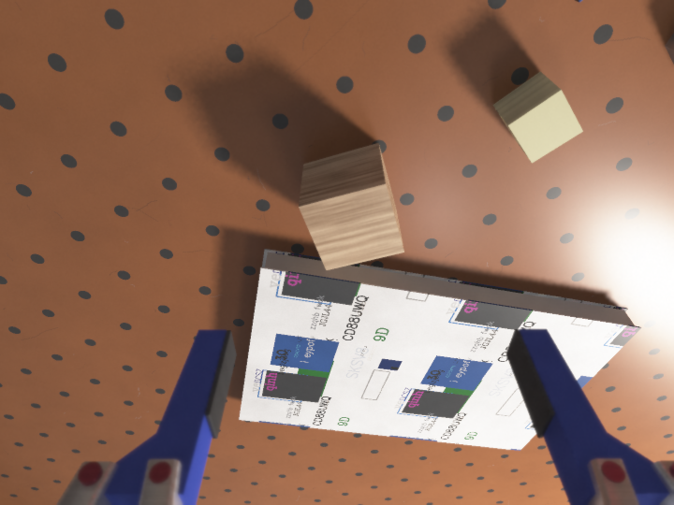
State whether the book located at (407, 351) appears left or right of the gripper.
right
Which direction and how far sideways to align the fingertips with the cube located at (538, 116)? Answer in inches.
right: 2.9 in
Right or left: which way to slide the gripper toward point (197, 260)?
left
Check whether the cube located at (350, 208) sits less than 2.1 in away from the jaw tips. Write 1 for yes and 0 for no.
0
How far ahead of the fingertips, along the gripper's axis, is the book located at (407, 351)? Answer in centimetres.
10.3 cm
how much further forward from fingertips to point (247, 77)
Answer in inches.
4.5 in
